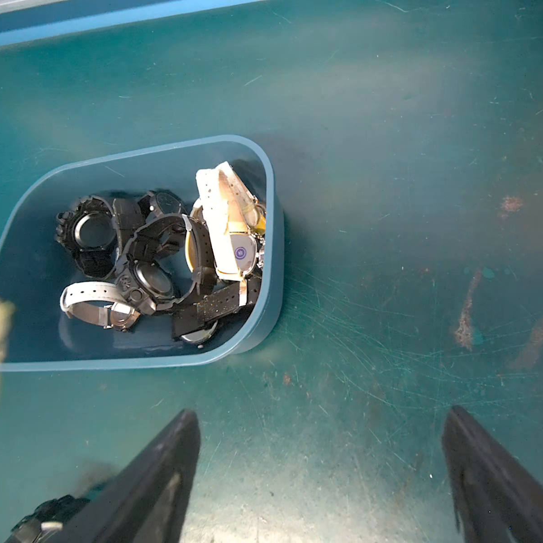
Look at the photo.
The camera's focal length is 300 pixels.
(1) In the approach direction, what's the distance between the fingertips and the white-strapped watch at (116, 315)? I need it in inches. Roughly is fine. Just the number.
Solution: 6
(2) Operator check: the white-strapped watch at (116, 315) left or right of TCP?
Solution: left
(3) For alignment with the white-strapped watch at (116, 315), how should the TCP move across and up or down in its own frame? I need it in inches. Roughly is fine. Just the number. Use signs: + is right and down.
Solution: [-7, 3]
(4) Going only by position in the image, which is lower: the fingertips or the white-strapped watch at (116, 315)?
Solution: the fingertips
